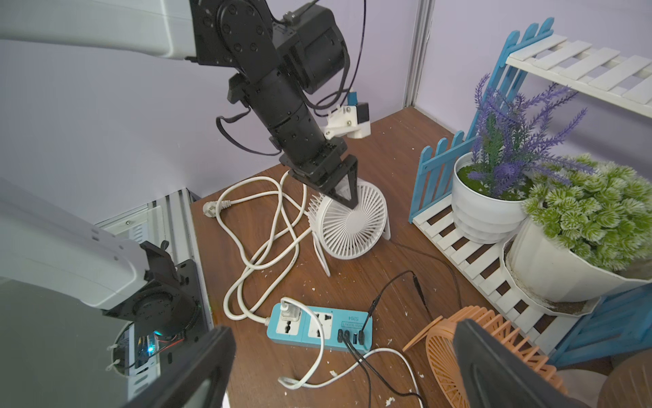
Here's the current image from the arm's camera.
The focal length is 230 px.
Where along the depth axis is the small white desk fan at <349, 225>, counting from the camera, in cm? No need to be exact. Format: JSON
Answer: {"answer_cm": 37}
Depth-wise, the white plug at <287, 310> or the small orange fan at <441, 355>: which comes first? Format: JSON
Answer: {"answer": "small orange fan"}
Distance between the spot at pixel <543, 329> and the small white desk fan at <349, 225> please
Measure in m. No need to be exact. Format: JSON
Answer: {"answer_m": 0.32}
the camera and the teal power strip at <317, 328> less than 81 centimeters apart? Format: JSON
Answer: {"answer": true}
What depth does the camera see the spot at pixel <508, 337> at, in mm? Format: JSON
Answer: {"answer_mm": 246}
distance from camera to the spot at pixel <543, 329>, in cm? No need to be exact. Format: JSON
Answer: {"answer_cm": 34}
